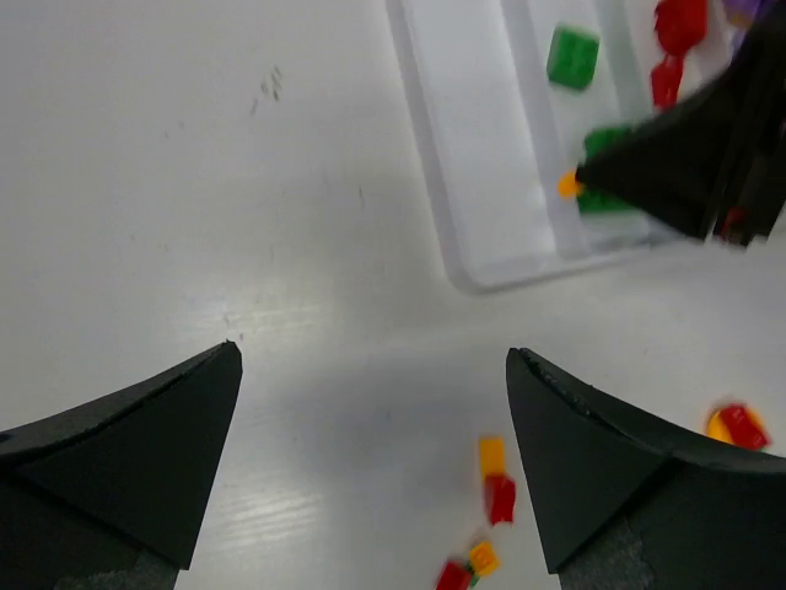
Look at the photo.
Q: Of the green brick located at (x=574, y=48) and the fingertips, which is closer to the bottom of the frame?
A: The fingertips.
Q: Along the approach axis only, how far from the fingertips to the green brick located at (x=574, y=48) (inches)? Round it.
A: 12 in.
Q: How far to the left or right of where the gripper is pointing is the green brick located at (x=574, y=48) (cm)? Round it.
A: 14 cm right.
